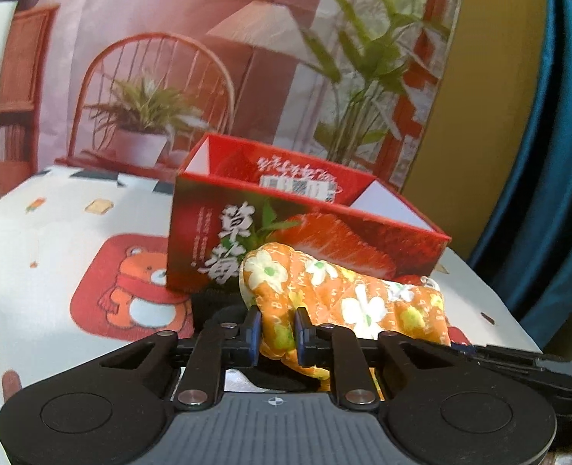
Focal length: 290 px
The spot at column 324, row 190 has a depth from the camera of 0.496 m.
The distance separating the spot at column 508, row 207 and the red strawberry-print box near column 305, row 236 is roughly 0.709 m.
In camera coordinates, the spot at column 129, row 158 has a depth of 0.636 m.
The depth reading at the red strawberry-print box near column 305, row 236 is 0.271 m.
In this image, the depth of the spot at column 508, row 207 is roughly 0.624 m.
